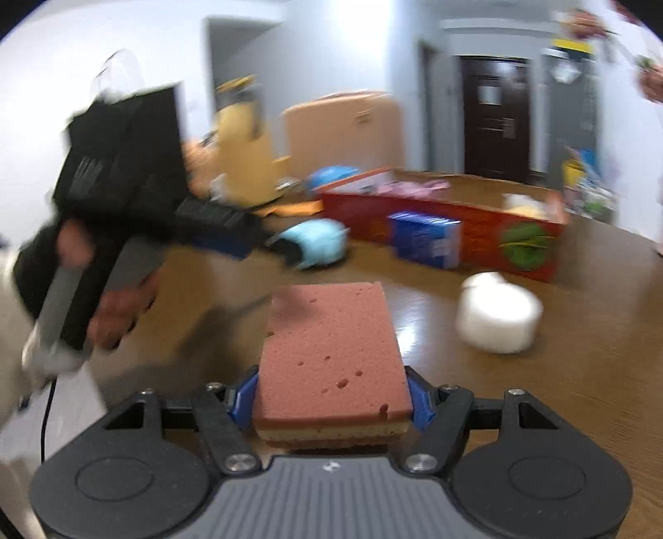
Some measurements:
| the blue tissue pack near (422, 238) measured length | 79 mm |
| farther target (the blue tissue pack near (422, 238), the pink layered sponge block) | the blue tissue pack |
